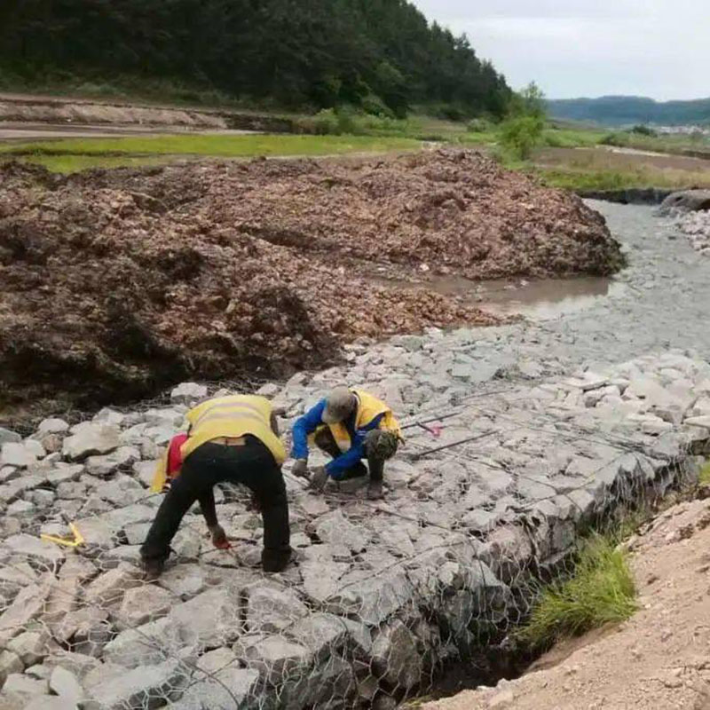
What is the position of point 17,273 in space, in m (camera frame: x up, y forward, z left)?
(0.92, 10.55, 3.84)

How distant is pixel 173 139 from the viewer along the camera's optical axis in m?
33.9

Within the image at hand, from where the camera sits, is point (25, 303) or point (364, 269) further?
point (364, 269)

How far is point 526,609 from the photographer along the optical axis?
21.2 ft

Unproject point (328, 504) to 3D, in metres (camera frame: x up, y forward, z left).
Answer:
(-1.12, 6.93, 0.20)

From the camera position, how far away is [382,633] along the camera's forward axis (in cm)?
556

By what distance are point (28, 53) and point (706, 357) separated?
50338 mm

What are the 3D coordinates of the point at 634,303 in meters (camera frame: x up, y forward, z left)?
(1.01, 18.03, -5.42)

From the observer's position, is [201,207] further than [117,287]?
Yes

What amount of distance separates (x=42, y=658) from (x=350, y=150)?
3268cm

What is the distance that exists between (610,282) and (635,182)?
21.8 metres

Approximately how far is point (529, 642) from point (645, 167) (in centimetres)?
4500

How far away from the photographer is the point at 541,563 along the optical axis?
22.4ft

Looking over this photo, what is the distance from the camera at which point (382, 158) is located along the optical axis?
100ft

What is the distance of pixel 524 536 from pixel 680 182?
124 ft

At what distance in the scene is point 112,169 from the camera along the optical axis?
22.4 meters

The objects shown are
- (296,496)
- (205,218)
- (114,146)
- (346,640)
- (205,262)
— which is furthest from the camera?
(114,146)

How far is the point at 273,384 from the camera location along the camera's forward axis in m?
10.3

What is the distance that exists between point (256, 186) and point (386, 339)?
34.8 ft

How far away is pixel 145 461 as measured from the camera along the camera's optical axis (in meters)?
7.66

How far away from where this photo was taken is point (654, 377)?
10.7 metres

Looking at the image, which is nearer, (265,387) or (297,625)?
(297,625)

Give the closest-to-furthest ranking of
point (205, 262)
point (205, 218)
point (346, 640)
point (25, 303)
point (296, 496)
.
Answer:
1. point (346, 640)
2. point (296, 496)
3. point (25, 303)
4. point (205, 262)
5. point (205, 218)
